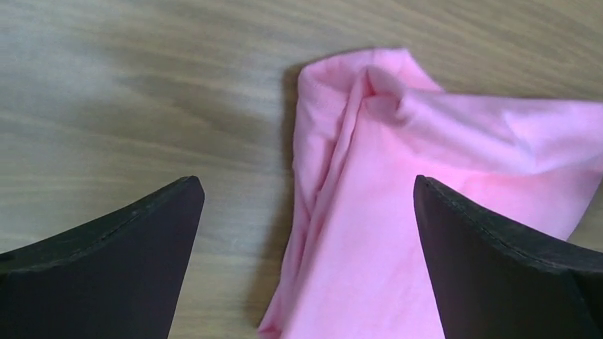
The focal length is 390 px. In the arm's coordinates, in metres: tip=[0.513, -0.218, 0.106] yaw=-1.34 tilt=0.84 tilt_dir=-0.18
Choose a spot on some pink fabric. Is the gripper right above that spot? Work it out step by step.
Pink fabric: at (354, 303)
Spot straight below the gripper: (252, 151)
Error right in the picture ≈ 0.058 m
Error up in the picture ≈ -0.099 m
Picture right, in the arm's axes = (cos(yaw), sin(yaw)) = (cos(-1.34), sin(-1.34)) = (0.229, -0.973)
Picture up, in the arm's axes = (-sin(yaw), cos(yaw)) = (0.973, 0.229)
Move = error right × picture right + error up × picture up = 0.058 × (0.229, -0.973) + (-0.099) × (0.973, 0.229) = (-0.083, -0.079) m
Goal = tip + move = (0.513, -0.218) + (-0.083, -0.079) = (0.430, -0.297) m
Distance to move = √((-0.083)² + (-0.079)²) = 0.115 m
Lined up (within 0.02 m)? 0.115 ≥ 0.02, so no
